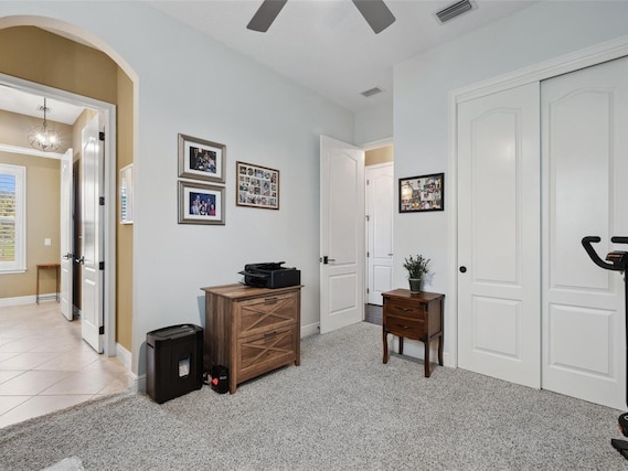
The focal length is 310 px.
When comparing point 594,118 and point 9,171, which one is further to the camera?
point 9,171

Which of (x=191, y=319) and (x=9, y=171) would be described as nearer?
(x=191, y=319)

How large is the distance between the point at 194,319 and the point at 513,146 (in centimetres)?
324

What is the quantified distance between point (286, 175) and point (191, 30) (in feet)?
5.48

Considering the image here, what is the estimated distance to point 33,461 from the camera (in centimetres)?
176

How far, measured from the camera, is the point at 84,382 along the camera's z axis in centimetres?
275

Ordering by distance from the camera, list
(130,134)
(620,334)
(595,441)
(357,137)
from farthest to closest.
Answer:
1. (357,137)
2. (130,134)
3. (620,334)
4. (595,441)

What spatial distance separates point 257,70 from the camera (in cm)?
349

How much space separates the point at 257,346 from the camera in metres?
2.72

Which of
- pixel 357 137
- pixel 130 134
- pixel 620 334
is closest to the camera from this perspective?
pixel 620 334

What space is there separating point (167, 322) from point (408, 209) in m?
2.57

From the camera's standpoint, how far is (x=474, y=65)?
290 cm

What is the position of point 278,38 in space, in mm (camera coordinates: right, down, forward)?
(-339, -1913, 3047)

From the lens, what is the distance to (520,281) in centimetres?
265

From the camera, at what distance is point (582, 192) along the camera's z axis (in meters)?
2.37

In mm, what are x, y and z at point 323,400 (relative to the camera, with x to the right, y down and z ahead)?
(79, 1267, 2399)

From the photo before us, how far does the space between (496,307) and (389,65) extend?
276 cm

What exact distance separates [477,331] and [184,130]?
325 centimetres

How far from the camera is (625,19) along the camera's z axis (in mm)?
2178

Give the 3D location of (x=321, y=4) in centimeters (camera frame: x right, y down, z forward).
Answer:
(7, -189, 257)

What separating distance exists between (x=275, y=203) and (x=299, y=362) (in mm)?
1745

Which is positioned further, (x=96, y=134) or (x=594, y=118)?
(x=96, y=134)

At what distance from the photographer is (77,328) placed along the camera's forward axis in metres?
4.29
